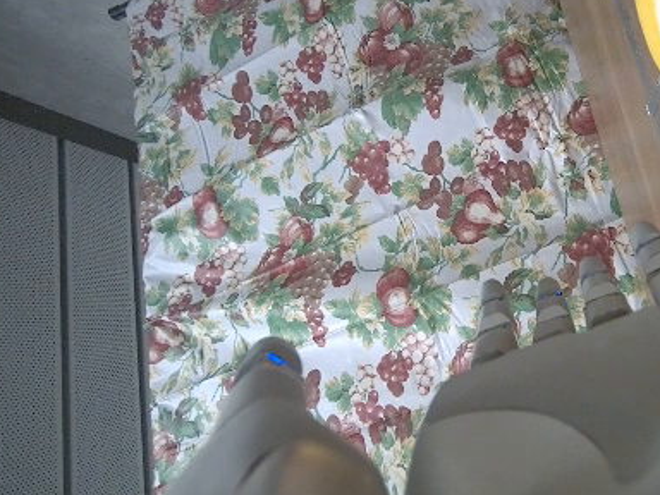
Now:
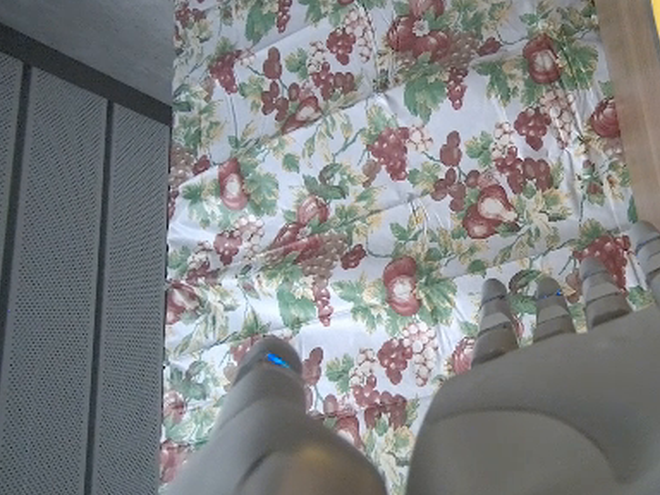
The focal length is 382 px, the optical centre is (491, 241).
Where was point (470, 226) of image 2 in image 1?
[459, 232]
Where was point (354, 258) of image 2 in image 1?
[345, 275]
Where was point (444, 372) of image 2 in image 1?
[445, 378]
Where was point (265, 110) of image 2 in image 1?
[238, 135]
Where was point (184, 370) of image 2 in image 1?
[174, 409]
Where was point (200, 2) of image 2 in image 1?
[157, 29]
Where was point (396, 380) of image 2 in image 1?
[398, 392]
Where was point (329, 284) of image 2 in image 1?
[321, 304]
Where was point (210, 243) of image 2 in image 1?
[190, 275]
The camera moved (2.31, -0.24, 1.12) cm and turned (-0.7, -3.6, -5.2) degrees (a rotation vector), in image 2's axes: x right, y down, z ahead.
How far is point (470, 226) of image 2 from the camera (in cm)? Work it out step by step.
In image 1: (459, 232)
Lens distortion: small
With the camera's turn undone = (459, 232) rotated by (0.7, 3.6, 5.2) degrees = (484, 226)
Disparity in x = 484 − 470 = 14 px
Pixels from centre = 484 − 491 = -7 px
Depth = (focal length × move right − pixels from centre × move ahead) ÷ disparity = (382 × 2.31 − (-7) × 1.12) ÷ 14 = (882.42 − (-7.84)) ÷ 14 = 890.26 ÷ 14 = 63.6 cm
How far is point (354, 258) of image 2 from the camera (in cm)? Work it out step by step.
In image 1: (345, 275)
Lens distortion: small
With the camera's turn undone = (345, 275) rotated by (0.7, 3.6, 5.2) degrees = (370, 258)
Disparity in x = 370 − 354 = 16 px
Pixels from centre = 370 − 491 = -121 px
Depth = (focal length × move right − pixels from centre × move ahead) ÷ disparity = (382 × 2.31 − (-121) × 1.12) ÷ 16 = (882.42 − (-135.52)) ÷ 16 = 1017.94 ÷ 16 = 63.6 cm
